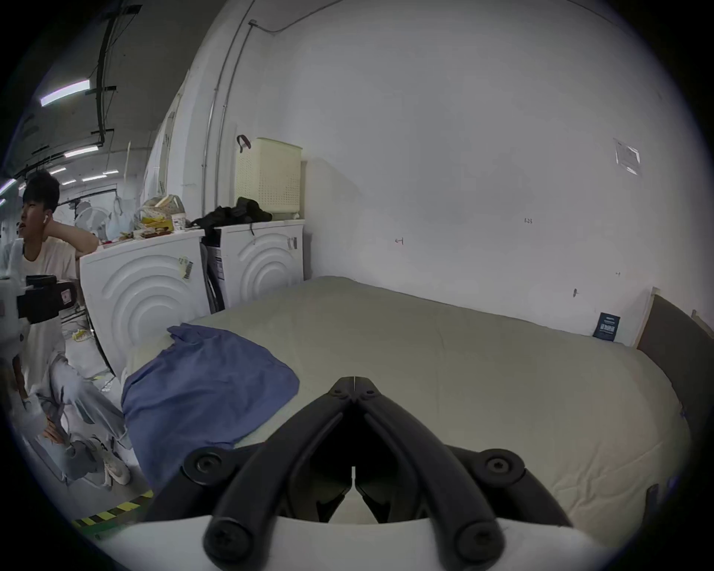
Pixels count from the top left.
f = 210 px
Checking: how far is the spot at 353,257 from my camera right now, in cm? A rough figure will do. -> 128
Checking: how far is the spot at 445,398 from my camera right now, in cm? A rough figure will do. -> 41
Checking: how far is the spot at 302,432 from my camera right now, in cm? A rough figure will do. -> 6
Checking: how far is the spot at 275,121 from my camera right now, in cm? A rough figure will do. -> 135
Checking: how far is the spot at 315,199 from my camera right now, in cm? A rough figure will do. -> 133
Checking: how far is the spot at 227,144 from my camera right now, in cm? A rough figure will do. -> 132
